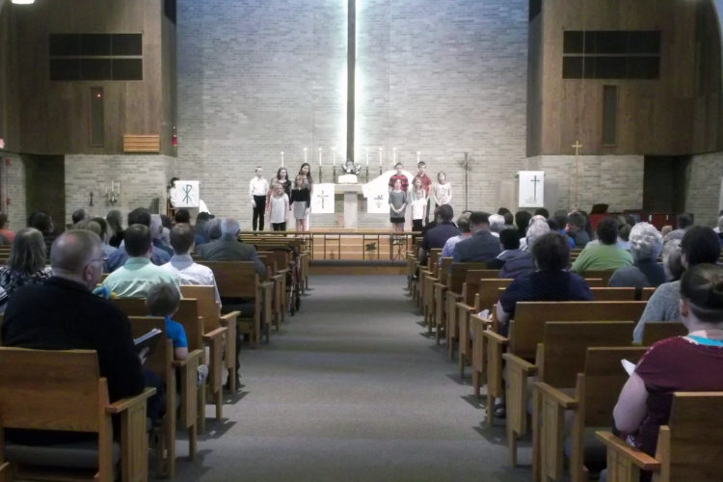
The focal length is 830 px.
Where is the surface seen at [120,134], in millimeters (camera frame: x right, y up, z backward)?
(-5159, 2276, -17719)

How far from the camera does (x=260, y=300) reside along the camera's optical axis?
25.8 feet

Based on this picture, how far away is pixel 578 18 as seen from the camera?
1767 cm

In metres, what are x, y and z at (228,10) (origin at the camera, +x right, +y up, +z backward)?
(-3.09, 5.38, -19.34)

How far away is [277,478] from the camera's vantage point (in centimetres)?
412

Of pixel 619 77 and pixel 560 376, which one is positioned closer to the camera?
pixel 560 376

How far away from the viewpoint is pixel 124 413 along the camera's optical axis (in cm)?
319

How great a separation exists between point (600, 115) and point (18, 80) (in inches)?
492

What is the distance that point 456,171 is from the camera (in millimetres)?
19469

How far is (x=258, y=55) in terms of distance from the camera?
19.5 m

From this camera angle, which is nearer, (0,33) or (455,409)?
(455,409)

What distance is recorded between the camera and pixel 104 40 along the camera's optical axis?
17.9m

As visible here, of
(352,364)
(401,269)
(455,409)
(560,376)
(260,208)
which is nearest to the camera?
(560,376)

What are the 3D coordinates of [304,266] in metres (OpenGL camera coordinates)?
(-0.83, -0.37, -11.95)

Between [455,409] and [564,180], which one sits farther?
[564,180]

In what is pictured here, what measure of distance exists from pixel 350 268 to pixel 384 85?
6553 millimetres

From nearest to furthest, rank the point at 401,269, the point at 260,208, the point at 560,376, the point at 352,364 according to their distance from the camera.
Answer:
the point at 560,376, the point at 352,364, the point at 401,269, the point at 260,208

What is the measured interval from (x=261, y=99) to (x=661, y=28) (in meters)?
9.06

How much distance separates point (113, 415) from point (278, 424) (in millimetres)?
2033

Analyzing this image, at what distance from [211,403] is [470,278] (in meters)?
2.26

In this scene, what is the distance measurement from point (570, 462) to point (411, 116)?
54.0 ft

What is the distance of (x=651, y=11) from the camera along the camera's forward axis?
17.8 m

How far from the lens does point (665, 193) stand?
19.0 metres
